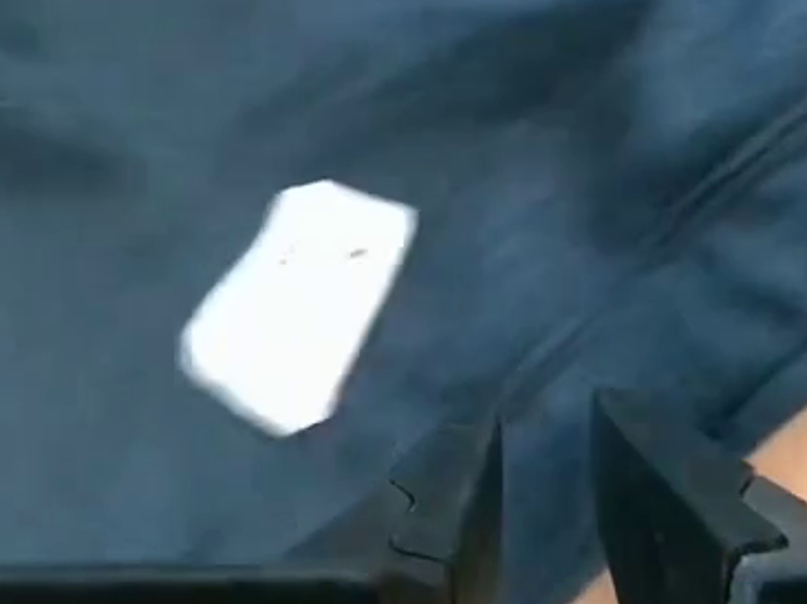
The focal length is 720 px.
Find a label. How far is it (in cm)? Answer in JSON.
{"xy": [298, 303], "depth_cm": 16.9}
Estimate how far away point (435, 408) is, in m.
0.153
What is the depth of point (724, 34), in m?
0.128
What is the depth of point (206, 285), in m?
0.180
